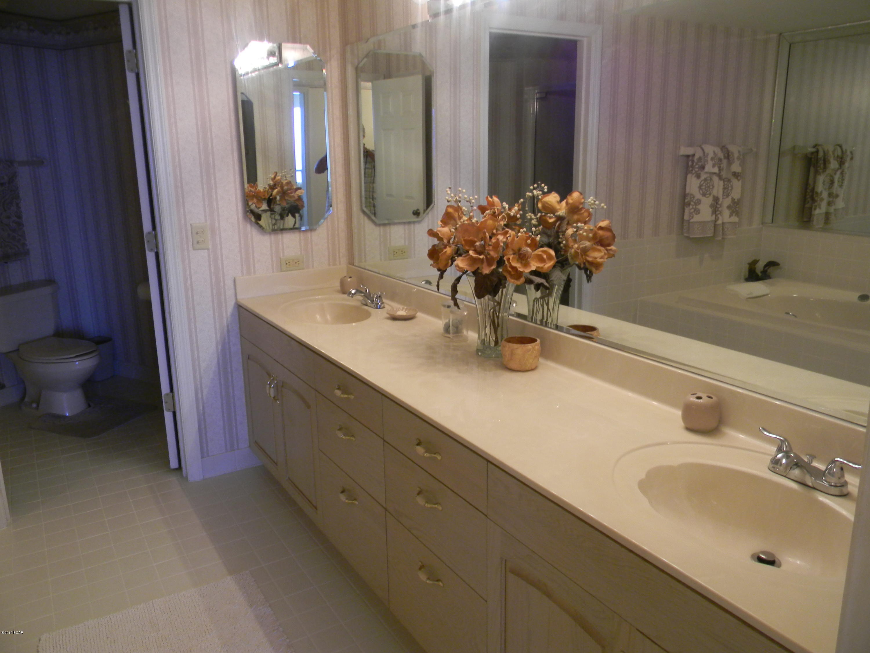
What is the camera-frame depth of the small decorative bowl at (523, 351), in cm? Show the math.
Edge pixels: (501, 353), (540, 353)
Real span across the view ≈ 11.9 cm
Span in pixels = 540 - 501 = 39 px
Focal length ≈ 700 px
Distance from the camera = focal length * real span / span in pixels = 700 * 11.9 / 39 = 213.6 cm
